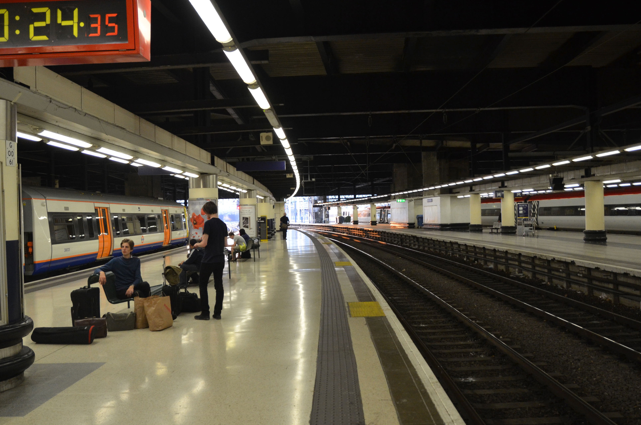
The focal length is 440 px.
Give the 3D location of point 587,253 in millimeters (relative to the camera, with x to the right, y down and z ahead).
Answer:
(8806, 1362, 14386)

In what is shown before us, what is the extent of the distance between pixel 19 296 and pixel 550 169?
18596 millimetres

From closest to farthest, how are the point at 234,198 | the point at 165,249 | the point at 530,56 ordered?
the point at 530,56, the point at 165,249, the point at 234,198

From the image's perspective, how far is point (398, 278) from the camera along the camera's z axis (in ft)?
47.9

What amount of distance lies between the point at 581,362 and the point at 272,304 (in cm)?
490

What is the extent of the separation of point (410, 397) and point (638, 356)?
3.99 m

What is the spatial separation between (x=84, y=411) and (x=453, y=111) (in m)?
11.1

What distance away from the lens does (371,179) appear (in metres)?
35.8

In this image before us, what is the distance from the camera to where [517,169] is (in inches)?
613

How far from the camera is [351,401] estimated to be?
3.68 meters

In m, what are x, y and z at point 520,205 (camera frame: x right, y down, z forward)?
(16.26, -0.58, 35.56)

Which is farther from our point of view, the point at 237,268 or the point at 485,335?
the point at 237,268

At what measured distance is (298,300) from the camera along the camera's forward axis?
8.44 m

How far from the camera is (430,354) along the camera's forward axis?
5.87m

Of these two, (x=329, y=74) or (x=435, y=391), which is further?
(x=329, y=74)

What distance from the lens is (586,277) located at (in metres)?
11.1

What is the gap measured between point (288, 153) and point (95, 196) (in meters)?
8.02

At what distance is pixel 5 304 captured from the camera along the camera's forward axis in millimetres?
4275

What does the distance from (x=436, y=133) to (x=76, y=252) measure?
11918mm

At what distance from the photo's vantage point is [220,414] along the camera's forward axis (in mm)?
3479

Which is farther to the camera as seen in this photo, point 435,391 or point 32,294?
point 32,294

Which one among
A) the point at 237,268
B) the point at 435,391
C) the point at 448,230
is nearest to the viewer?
the point at 435,391

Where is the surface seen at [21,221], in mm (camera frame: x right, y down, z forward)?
(-3025, 88, 4575)
